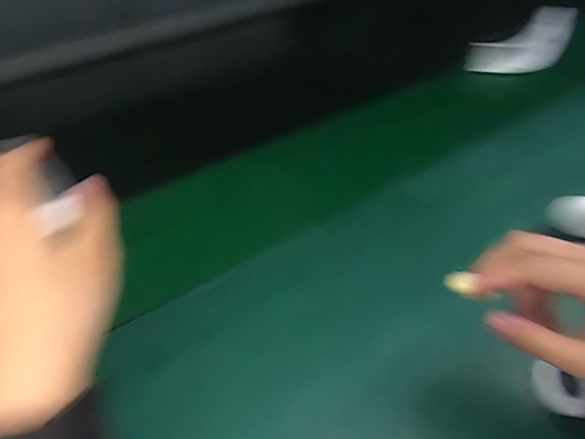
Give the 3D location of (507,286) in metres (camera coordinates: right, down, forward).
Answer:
(0.127, 0.039, 0.286)

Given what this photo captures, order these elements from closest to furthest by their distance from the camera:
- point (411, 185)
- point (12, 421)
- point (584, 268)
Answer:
point (12, 421), point (584, 268), point (411, 185)

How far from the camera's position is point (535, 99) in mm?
686

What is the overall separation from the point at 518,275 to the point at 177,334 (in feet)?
0.977

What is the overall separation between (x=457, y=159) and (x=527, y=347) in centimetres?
34.7

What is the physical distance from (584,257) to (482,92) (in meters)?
0.470

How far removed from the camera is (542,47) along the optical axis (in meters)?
0.703

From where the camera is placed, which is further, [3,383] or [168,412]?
[168,412]

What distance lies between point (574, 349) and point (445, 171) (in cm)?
34.1

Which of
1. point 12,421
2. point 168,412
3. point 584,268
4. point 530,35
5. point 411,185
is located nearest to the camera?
point 12,421

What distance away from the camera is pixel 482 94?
2.262 ft

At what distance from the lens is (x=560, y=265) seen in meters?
0.275

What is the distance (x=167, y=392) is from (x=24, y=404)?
26.0cm

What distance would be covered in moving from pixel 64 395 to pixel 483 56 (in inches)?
26.65

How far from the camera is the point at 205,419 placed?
441 mm

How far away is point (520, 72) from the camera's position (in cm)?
69.4

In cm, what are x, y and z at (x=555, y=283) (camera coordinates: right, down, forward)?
(15.0, 3.6, 27.5)

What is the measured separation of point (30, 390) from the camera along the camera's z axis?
0.641 ft

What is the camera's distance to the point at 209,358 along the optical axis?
17.74 inches

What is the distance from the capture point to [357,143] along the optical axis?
59.8 centimetres

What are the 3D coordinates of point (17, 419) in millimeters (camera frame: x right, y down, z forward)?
(-106, 77, 189)

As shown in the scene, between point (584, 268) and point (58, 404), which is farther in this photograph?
point (584, 268)
